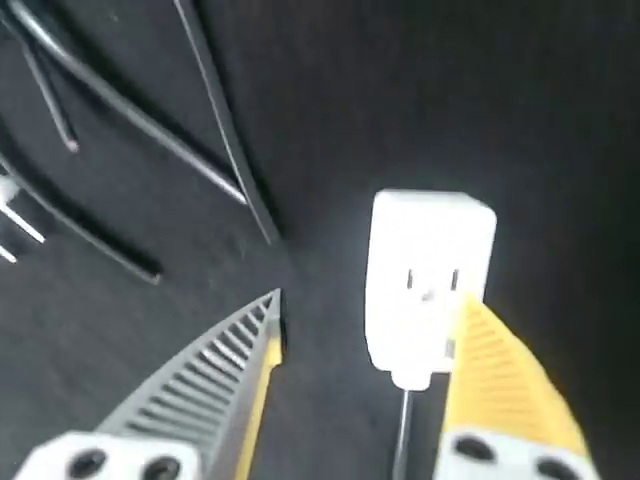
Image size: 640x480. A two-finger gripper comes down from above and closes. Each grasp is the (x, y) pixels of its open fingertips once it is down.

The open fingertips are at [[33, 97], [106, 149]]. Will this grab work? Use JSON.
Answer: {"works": false, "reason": "slips"}

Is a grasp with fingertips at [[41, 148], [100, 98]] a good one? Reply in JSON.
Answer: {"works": true}

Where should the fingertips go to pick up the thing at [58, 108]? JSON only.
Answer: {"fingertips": [[18, 151], [125, 89]]}

